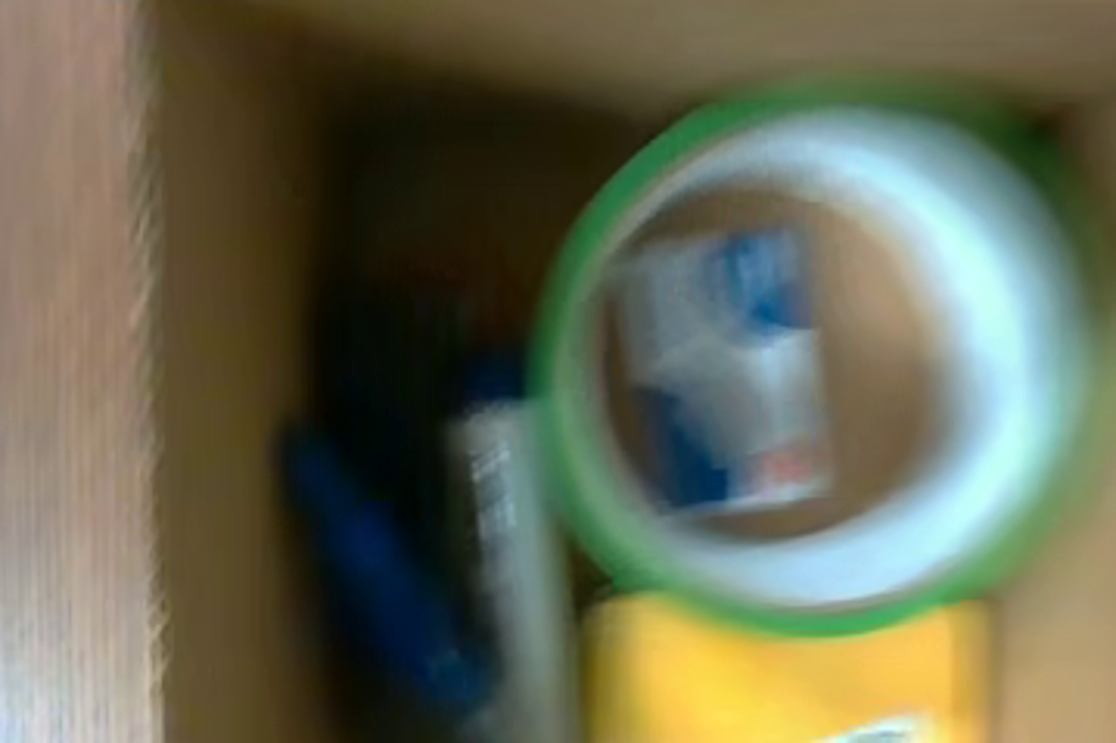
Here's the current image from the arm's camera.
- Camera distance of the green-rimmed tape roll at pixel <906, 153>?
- ~16.5cm.
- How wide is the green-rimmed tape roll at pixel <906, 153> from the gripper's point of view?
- ~9.0cm.
